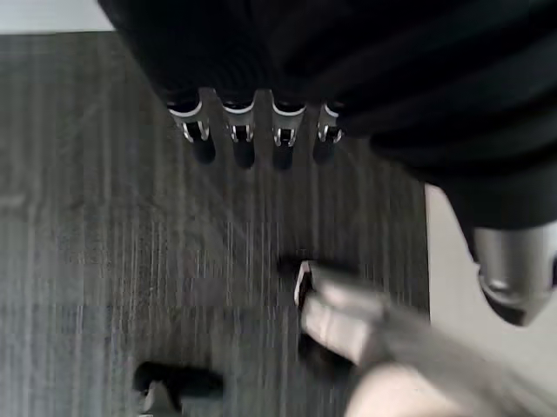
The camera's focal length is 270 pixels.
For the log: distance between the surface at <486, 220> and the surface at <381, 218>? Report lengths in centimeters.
58.5 centimeters.

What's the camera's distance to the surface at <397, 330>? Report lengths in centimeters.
22.8 centimeters.

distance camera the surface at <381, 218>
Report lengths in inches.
24.8 inches.

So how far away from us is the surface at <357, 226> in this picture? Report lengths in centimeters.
62.5 centimeters.

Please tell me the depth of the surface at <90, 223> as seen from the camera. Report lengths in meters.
0.585 meters.

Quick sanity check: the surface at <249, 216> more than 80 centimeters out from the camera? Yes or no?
No.

